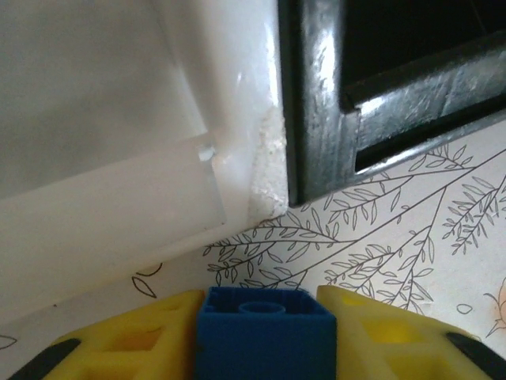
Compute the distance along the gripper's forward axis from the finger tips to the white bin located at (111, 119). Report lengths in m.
Around 0.026 m
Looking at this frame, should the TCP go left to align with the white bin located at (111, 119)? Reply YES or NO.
YES
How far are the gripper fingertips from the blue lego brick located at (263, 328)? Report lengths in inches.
Around 1.0 in
